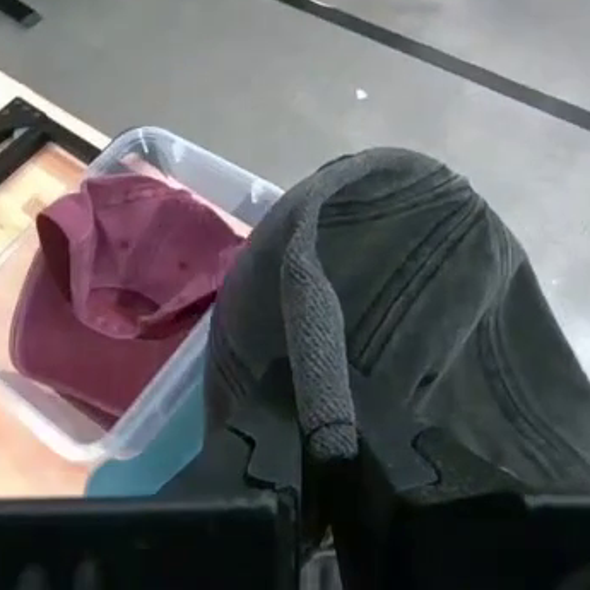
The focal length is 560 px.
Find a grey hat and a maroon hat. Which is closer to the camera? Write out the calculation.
Grey hat: pixel (382, 288), depth ≈ 15.4 cm
Maroon hat: pixel (135, 257), depth ≈ 50.9 cm
Depths: 15.4 < 50.9
Answer: grey hat
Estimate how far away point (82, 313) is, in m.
0.483
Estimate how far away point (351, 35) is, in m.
2.023
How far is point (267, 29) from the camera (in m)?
2.096
